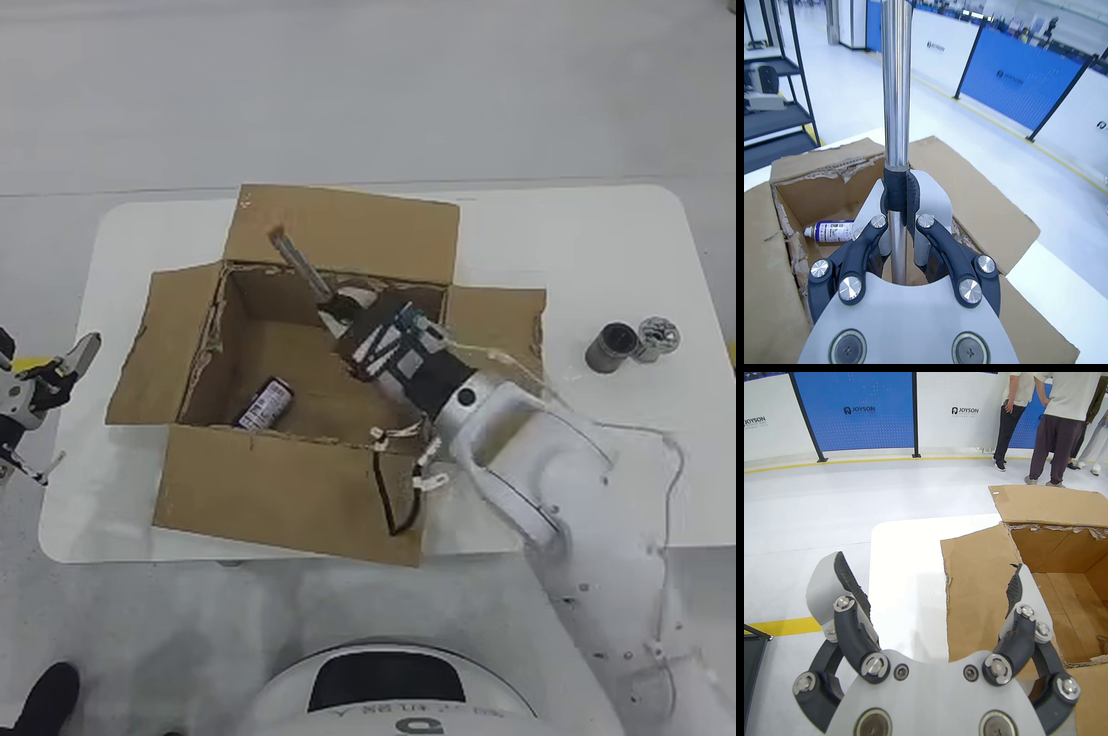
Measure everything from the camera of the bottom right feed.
Prompt: Could you estimate how much farther the surface at (823, 463) is from the camera than the surface at (1083, 621), in inches? Answer in JSON.
Response: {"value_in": 84.5}

Prompt: What depth does the camera see the surface at (1088, 541) at, in inches? Answer in JSON.
Response: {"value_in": 12.6}

Prompt: Please determine how far apart the surface at (1088, 541) and the surface at (940, 513) are. (in inches) Answer in JSON.
Response: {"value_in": 58.4}

Prompt: Does the surface at (1014, 534) fall at a range of less than 18 inches from the camera? Answer in JSON.
Response: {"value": true}

Prompt: How far is the surface at (940, 513) from me, looking through this camera, in inches? Answer in JSON.
Response: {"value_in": 68.2}

Prompt: Camera-to-surface at (780, 573) range, in inches? Answer in JSON.
Response: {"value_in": 48.4}

Prompt: depth from camera for the surface at (1023, 550)
(in inches) Answer in JSON.
Response: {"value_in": 13.5}

Prompt: I'd like to know the distance between the surface at (1014, 534) and the surface at (1083, 621). (in inches) Answer in JSON.
Response: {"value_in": 10.3}

